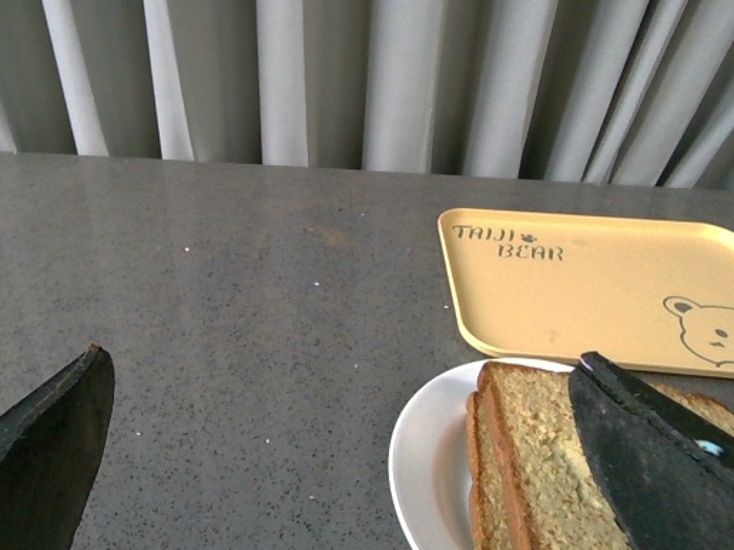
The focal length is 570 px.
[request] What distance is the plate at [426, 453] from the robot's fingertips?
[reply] 26.8 centimeters
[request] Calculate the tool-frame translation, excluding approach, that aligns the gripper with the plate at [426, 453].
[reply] right by 7.5 centimeters and down by 20.7 centimeters
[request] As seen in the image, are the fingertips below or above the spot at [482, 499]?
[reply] above
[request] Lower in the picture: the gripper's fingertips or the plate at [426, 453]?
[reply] the plate at [426, 453]
